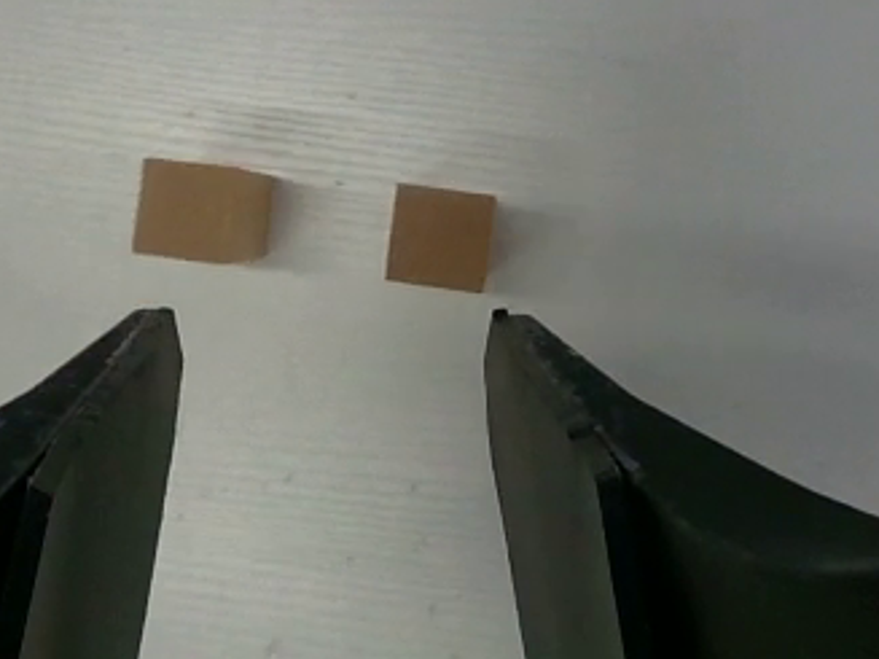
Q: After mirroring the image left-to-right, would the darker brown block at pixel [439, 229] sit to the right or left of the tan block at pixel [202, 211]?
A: Left.
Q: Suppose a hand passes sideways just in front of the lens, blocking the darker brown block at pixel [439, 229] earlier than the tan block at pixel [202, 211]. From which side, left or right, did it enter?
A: Right.
